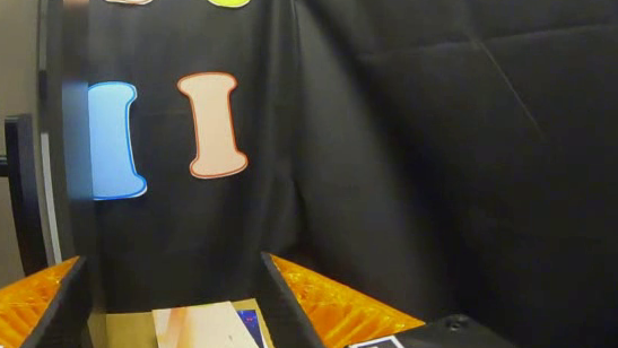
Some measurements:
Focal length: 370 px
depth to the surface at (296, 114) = 111.4 centimeters.
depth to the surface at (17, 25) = 16.9 centimeters.
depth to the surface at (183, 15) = 86.5 centimeters.
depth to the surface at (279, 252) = 112.4 centimeters.
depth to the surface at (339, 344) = 9.9 centimeters.
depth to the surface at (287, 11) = 106.3 centimeters.
